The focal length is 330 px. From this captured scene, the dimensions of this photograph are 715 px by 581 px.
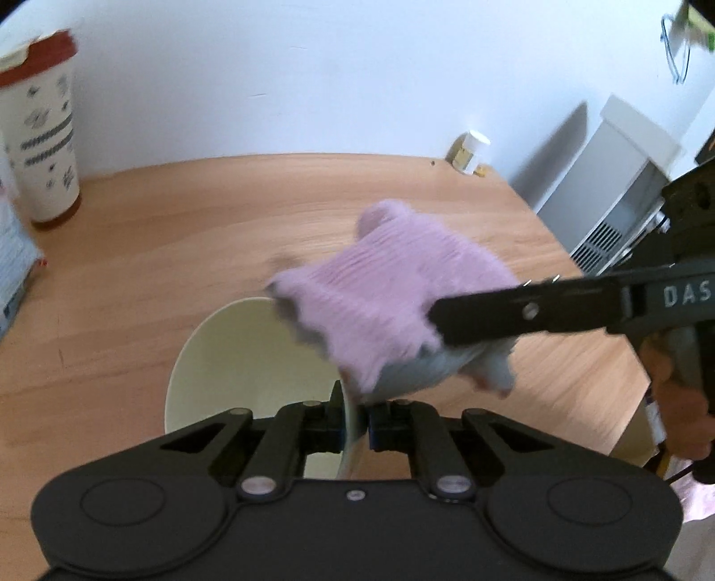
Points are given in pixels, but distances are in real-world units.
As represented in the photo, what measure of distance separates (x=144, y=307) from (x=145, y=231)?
81 millimetres

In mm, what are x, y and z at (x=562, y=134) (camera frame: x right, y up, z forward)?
(447, 354, 530)

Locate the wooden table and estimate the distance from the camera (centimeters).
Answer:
(179, 233), 25.1 centimeters

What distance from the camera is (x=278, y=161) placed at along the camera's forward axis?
35.5cm

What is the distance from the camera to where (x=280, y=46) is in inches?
9.80

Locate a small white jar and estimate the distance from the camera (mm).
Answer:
(469, 152), 454 mm

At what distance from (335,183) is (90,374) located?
1.016ft

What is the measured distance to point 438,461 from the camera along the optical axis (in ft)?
0.215

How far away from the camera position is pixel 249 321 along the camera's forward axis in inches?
6.27

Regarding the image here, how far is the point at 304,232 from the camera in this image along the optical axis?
0.966ft

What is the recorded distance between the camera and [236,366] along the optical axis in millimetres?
165

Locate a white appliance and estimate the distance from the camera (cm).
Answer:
(617, 188), 41.3 cm

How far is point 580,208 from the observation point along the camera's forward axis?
0.506 meters

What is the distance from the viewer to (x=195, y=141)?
11.74 inches

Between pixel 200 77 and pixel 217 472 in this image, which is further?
pixel 200 77

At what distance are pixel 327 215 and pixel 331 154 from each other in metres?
0.131

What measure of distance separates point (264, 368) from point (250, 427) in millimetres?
81

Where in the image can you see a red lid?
(53, 53)

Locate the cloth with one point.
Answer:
(393,295)

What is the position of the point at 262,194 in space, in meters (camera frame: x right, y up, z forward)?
(-0.090, 0.107, 0.310)

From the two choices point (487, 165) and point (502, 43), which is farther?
point (487, 165)

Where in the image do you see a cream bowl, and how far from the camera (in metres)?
[233,358], 0.163 metres

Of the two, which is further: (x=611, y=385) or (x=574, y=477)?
(x=611, y=385)
